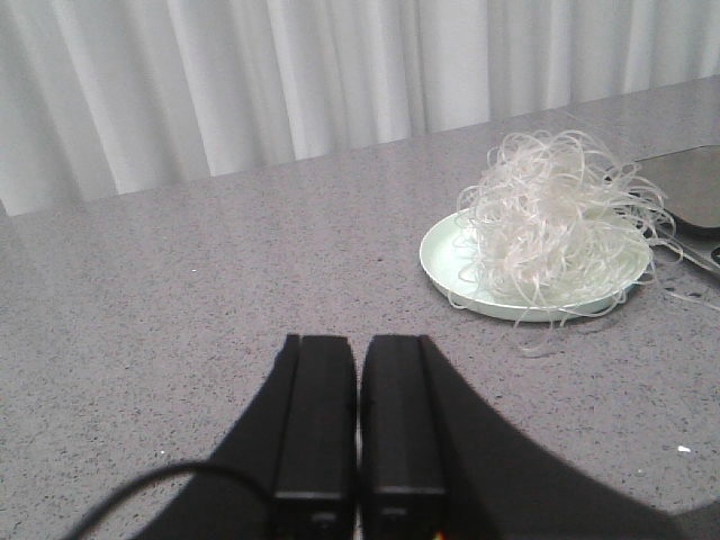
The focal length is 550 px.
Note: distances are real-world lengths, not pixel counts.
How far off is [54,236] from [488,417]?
0.74 metres

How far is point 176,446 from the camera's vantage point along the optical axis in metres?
0.36

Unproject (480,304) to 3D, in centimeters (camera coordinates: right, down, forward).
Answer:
(9.0, 4.5, 41.5)

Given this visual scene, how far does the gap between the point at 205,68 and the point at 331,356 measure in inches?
28.80

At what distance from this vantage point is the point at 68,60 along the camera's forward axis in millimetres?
728

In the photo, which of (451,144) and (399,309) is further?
(451,144)

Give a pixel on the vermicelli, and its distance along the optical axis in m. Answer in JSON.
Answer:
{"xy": [551, 226], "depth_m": 0.419}

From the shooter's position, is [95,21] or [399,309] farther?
[95,21]

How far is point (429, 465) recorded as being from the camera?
80 mm

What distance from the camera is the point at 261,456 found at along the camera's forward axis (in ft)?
0.25

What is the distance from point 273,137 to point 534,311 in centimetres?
54.6

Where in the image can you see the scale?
(685, 186)

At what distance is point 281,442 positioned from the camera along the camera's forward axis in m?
0.08

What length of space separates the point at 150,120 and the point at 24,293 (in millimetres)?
313

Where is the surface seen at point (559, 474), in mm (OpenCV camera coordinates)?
(24, 28, 68)

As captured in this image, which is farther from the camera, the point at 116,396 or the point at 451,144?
the point at 451,144

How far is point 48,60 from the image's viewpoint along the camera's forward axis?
0.73m

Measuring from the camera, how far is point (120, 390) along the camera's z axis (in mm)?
416

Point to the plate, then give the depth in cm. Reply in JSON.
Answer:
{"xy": [444, 254], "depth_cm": 51.0}

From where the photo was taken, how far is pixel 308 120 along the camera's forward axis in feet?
2.67
